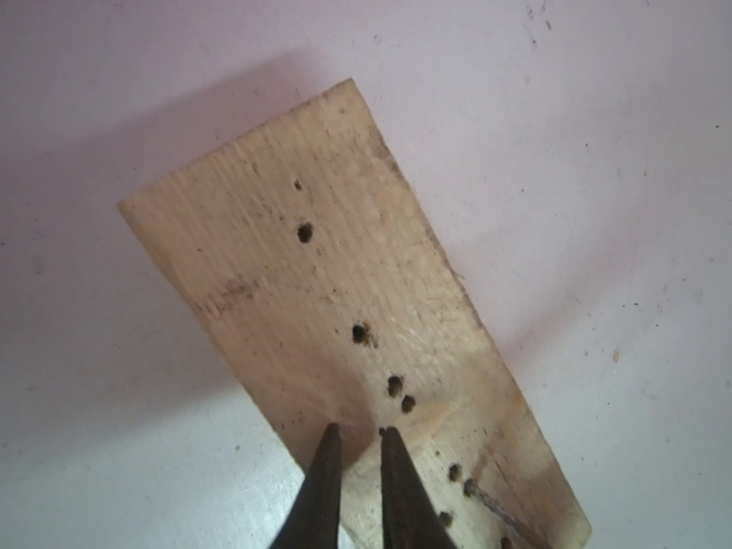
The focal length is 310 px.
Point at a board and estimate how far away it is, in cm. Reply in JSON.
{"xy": [320, 284], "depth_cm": 10.0}
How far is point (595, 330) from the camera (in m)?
0.19
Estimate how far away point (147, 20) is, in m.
0.12
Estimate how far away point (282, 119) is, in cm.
9.7
